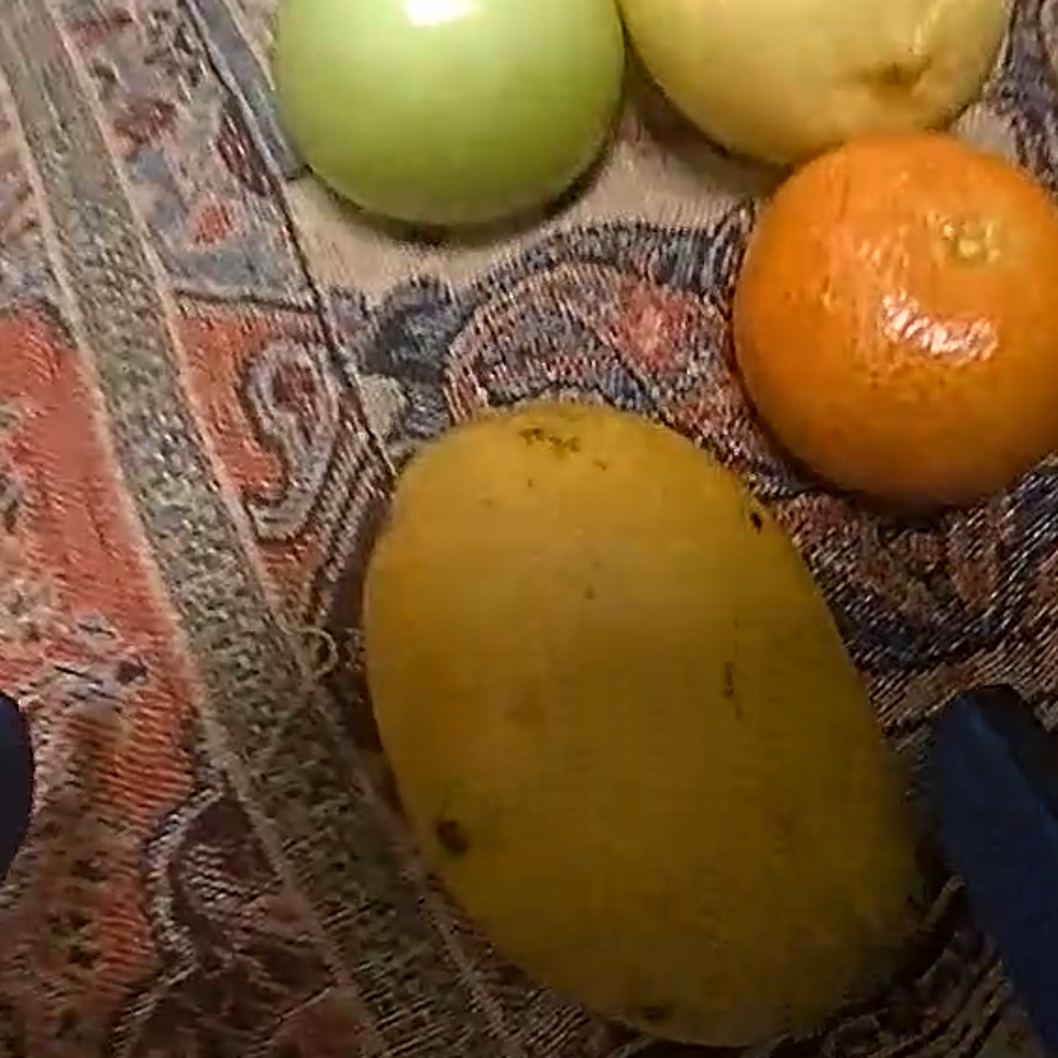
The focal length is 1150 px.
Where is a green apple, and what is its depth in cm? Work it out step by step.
Location: (446, 34)
Edge pixels: (272, 54), (624, 54)
Size in pixels = 624 - 272 = 352 px
Actual size ≈ 4.6 cm
Depth = focal length * actual size / size in pixels = 1150 * 4.6 / 352 = 15.0 cm
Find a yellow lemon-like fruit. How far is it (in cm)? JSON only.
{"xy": [633, 744], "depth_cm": 10.2}
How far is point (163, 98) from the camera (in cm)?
17.8
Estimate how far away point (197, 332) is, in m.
0.160
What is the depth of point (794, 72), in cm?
13.3
